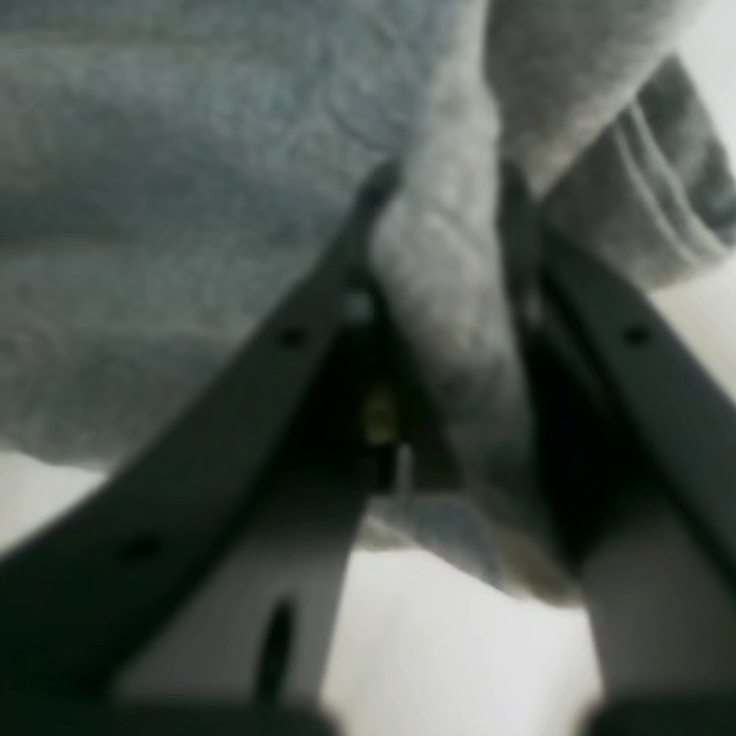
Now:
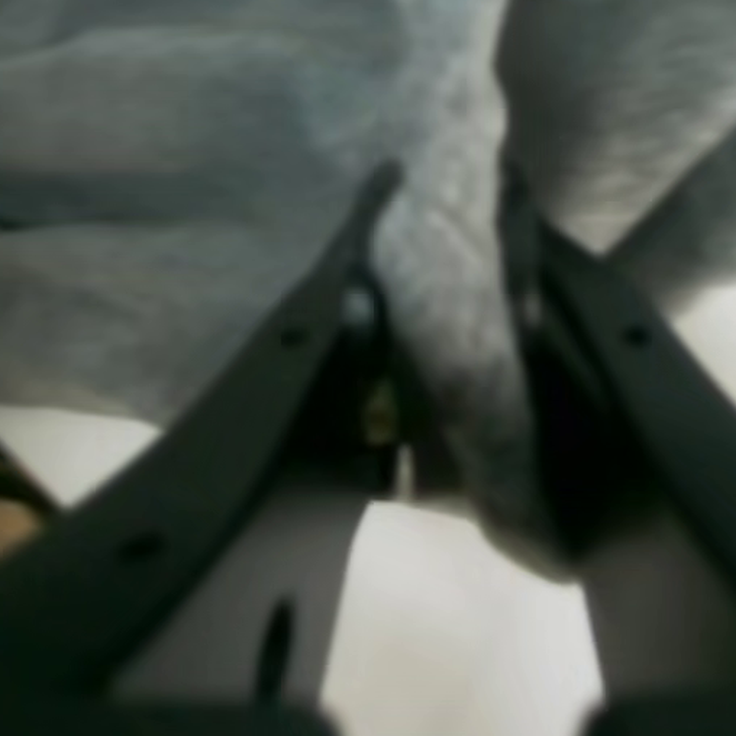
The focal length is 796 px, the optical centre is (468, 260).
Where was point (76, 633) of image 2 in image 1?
on the gripper
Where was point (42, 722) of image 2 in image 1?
on the gripper
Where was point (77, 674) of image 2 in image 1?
on the gripper
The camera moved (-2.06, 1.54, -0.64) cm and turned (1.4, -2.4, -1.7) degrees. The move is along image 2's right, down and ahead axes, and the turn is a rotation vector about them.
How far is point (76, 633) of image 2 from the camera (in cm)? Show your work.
Same point in image 1: it moves with the camera, so can't triangulate
Depth by eye ≈ 5.0 cm
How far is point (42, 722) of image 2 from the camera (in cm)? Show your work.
Same point in image 1: it moves with the camera, so can't triangulate
Depth by eye ≈ 3.8 cm
